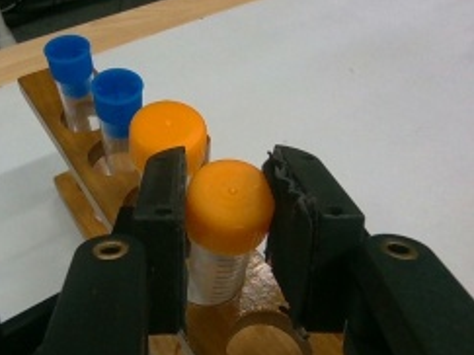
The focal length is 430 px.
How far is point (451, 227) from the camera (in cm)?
24.0
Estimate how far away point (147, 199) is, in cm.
7.9
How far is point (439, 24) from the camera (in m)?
0.404
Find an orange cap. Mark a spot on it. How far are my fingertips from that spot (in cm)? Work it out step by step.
Where the fingertips would meet: at (227, 178), depth ≈ 11.2 cm
Orange cap: at (231, 203), depth ≈ 8.4 cm
Forward = object depth - fingertip depth = 8.4 - 11.2 = -2.8 cm
Right of the fingertips ≈ -0.2 cm
Down from the fingertips ≈ 0.5 cm
Straight-line distance = √(forward² + right² + down²) = √((-2.8)² + (-0.2)² + 0.5²) = 2.9 cm
